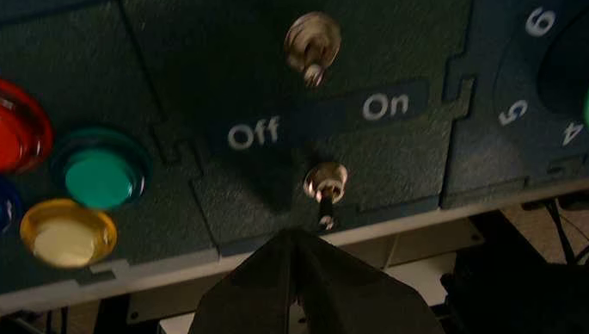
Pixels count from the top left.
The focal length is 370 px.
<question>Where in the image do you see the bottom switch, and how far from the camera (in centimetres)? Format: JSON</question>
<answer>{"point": [325, 185], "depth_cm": 14.1}</answer>
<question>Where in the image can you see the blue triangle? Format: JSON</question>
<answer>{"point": null}</answer>
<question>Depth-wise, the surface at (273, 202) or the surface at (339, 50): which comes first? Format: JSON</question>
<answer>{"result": "surface at (339, 50)"}</answer>
